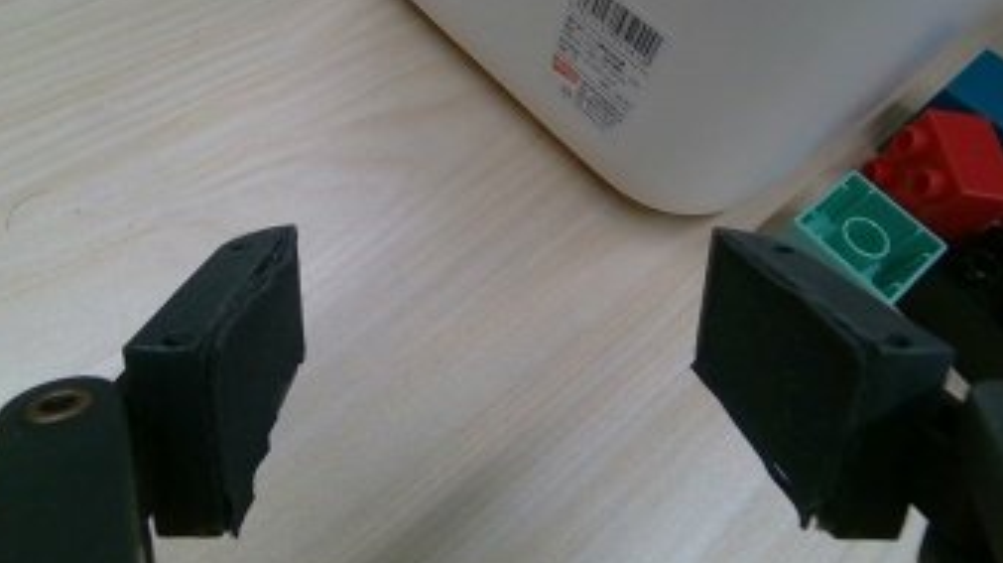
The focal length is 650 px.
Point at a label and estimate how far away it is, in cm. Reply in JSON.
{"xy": [608, 46], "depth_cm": 15.6}
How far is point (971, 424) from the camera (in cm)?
6.3
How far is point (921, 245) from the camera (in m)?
0.177
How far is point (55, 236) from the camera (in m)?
0.172
